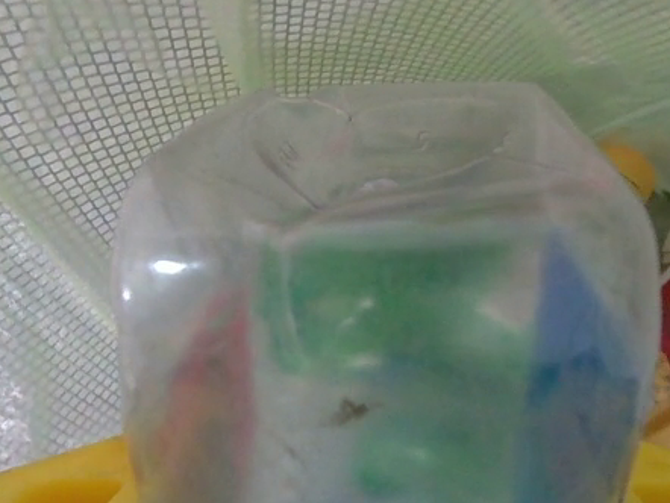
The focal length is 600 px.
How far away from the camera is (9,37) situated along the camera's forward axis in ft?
0.372

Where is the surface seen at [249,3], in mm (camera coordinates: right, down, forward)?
(-18, -52, 124)

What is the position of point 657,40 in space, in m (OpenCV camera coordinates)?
(0.072, -0.047, 0.125)

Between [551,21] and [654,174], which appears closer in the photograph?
[551,21]

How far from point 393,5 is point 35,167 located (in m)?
0.090

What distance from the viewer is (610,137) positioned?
20.5 centimetres

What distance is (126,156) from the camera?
0.155m

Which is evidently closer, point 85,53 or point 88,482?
point 88,482

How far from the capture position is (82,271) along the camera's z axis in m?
0.167

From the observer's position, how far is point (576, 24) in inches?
5.18

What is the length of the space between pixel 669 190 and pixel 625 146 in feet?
0.172

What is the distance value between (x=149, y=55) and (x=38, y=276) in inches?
2.61

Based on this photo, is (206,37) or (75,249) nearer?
(206,37)

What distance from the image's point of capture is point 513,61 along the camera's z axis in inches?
6.22

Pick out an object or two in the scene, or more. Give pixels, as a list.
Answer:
- clear plastic bottle (379, 349)

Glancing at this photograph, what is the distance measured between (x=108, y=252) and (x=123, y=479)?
109 millimetres

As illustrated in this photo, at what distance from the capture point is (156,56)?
0.433 ft

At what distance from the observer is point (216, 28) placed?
0.129 metres
